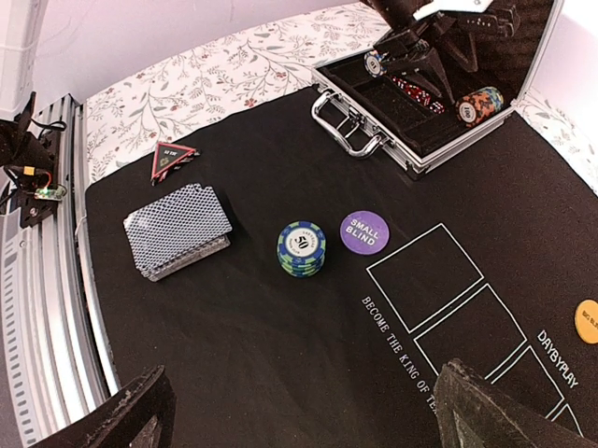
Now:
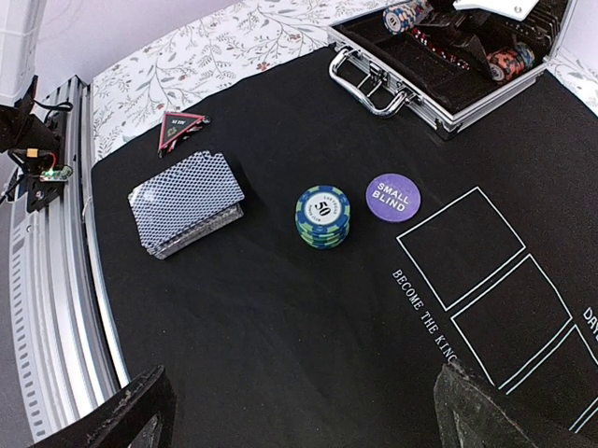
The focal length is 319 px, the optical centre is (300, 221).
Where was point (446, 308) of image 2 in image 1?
[409, 331]
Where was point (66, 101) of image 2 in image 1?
[60, 120]
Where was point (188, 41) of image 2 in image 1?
[180, 71]
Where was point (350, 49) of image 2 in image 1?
[332, 92]
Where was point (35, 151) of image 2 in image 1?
[31, 169]
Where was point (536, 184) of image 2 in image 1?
[497, 220]
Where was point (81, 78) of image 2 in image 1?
[74, 98]
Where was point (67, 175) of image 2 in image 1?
[61, 195]
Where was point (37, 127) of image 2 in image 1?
[33, 145]
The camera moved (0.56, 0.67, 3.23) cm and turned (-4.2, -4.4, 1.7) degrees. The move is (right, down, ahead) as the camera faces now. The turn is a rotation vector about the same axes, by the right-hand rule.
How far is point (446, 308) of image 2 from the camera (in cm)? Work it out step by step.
Same point in image 1: (409, 331)
Lens distortion: too large to triangulate
Depth by eye ≈ 21.7 cm
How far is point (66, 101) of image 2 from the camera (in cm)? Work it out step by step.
Same point in image 1: (60, 120)
Lens distortion: too large to triangulate
Depth by eye ≈ 43.2 cm
